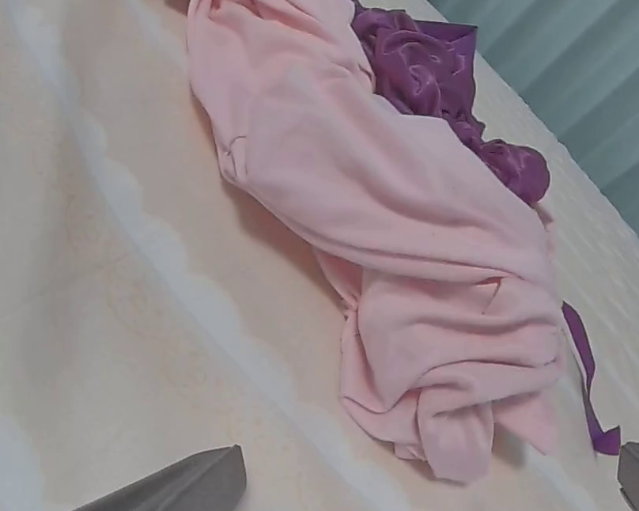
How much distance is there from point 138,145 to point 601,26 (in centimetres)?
133.4

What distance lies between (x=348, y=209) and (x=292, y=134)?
0.038 m

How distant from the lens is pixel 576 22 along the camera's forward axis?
0.968m

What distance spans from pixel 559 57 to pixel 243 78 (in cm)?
124.7

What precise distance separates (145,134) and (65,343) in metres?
0.096

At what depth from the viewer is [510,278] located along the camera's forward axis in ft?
0.467

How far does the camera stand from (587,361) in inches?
9.71

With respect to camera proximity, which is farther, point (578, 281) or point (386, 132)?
point (578, 281)

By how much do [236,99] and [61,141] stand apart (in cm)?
7.8

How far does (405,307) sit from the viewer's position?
0.484 ft

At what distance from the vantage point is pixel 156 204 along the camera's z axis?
15.6cm

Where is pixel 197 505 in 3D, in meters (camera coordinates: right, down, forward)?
(-0.028, 0.053, 0.081)

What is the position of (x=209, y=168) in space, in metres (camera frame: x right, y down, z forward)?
(-0.049, -0.038, 0.182)

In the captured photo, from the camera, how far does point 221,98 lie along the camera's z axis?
0.190m

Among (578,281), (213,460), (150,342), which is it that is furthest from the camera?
(578,281)

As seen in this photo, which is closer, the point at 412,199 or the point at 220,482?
the point at 220,482

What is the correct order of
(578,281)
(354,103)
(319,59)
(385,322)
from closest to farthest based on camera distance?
(385,322), (354,103), (319,59), (578,281)

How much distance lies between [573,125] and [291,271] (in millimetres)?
1274

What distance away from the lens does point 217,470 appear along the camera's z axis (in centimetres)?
9.1

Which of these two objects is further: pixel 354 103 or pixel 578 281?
pixel 578 281

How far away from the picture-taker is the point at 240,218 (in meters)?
0.174

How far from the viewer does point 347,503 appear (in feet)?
0.407

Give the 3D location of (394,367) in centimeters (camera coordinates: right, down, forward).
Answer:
(2.5, 3.9, 14.0)
